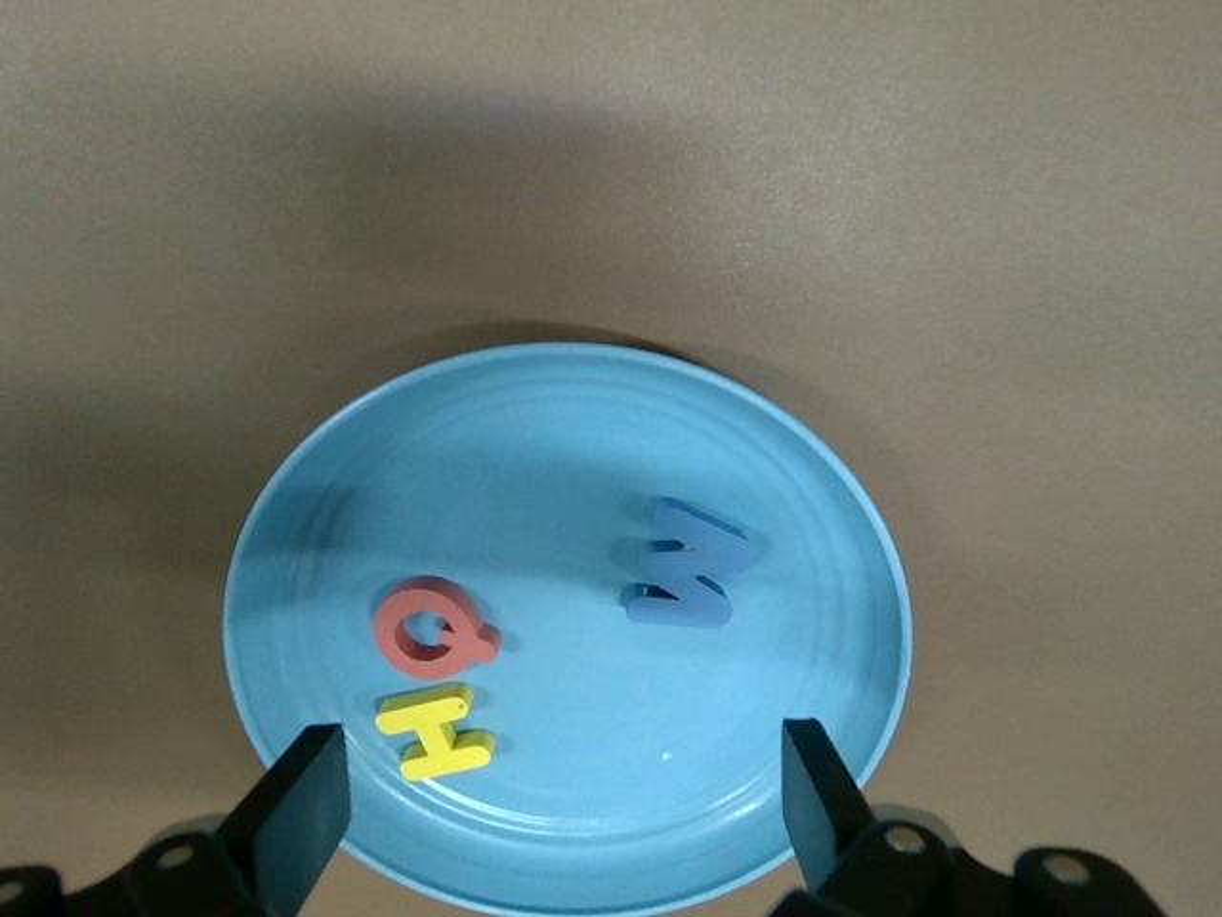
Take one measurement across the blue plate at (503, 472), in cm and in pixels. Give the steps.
True size ≈ 19.3 cm
Opposite edges: (226, 629), (909, 629)
Apparent size = 909 - 226 = 683 px
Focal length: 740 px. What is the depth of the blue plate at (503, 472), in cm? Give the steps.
Distance from the camera = focal length × true size / apparent size = 740 × 19.3 / 683 = 20.9 cm
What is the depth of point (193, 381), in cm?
20.9
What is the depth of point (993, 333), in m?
0.204
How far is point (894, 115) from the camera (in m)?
0.186
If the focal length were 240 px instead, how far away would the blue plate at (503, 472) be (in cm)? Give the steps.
Distance from the camera = focal length × true size / apparent size = 240 × 19.3 / 683 = 6.8 cm
